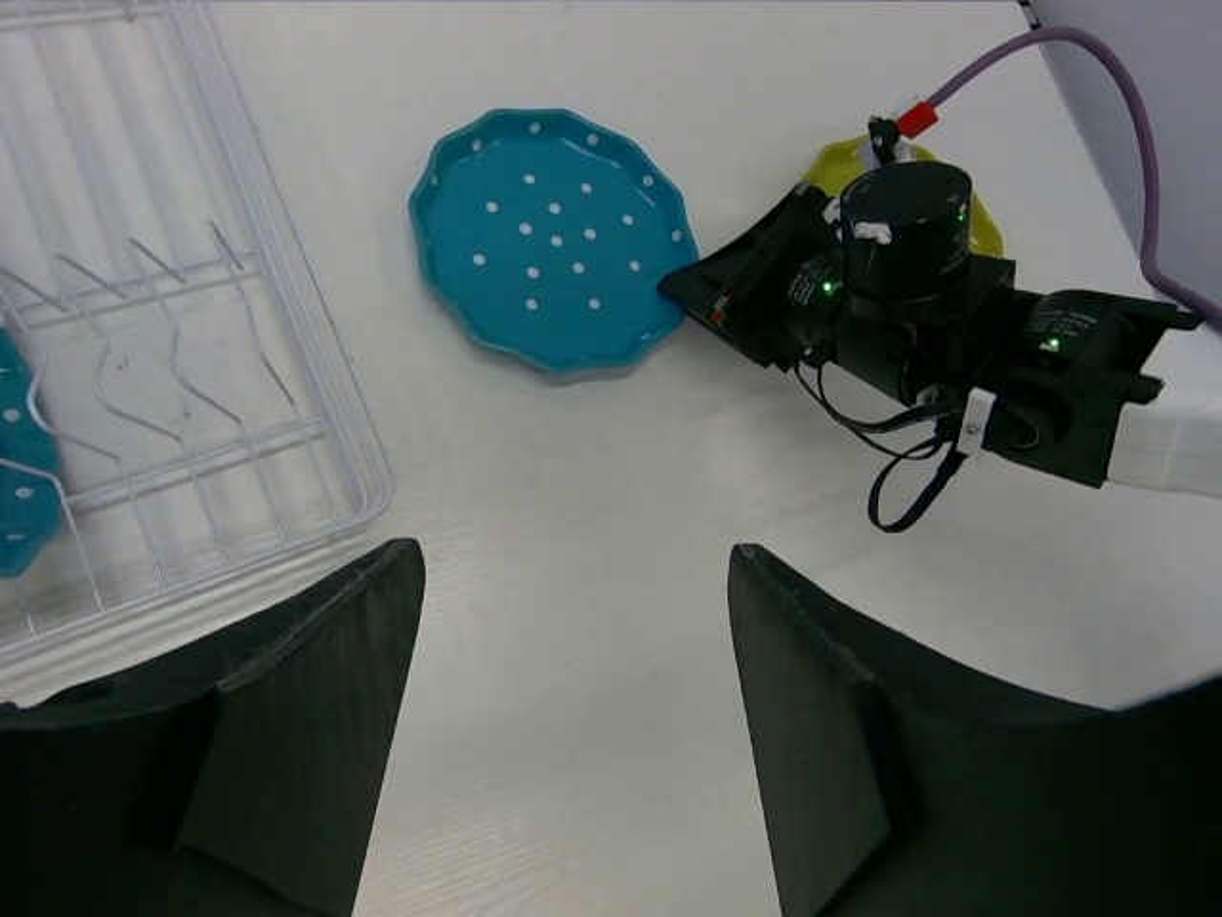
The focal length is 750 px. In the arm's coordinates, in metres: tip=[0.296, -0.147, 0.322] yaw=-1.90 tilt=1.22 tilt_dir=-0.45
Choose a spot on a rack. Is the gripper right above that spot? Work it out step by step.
Rack: pixel (197, 396)
Where the gripper would land: (430, 657)
Gap right in the image: about -0.142 m
Gap up in the image: about 0.140 m
Image right, in the arm's axes = (cos(yaw), sin(yaw)) = (cos(-1.90), sin(-1.90)) = (-0.323, -0.946)
Image up, in the arm's axes = (-sin(yaw), cos(yaw)) = (0.946, -0.323)
Move = gap right * image right + gap up * image up = -0.142 * (-0.323, -0.946) + 0.140 * (0.946, -0.323) = (0.178, 0.089) m
Target = tip + move = (0.296, -0.147) + (0.178, 0.089) = (0.474, -0.058) m
Distance to move = sqrt(0.178^2 + 0.089^2) = 0.199 m
Lined up (within 0.02 m)? 0.199 >= 0.02, so no
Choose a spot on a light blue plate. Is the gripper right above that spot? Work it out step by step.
Light blue plate: pixel (548, 224)
Where the gripper would land: (430, 657)
Gap right in the image: about 0.057 m
Gap up in the image: about 0.287 m
Image right, in the arm's axes = (cos(yaw), sin(yaw)) = (cos(-1.90), sin(-1.90)) = (-0.323, -0.946)
Image up, in the arm's axes = (-sin(yaw), cos(yaw)) = (0.946, -0.323)
Move = gap right * image right + gap up * image up = 0.057 * (-0.323, -0.946) + 0.287 * (0.946, -0.323) = (0.253, -0.147) m
Target = tip + move = (0.296, -0.147) + (0.253, -0.147) = (0.549, -0.294) m
Distance to move = sqrt(0.253^2 + (-0.147)^2) = 0.293 m
Lined up (within 0.02 m)? 0.293 >= 0.02, so no
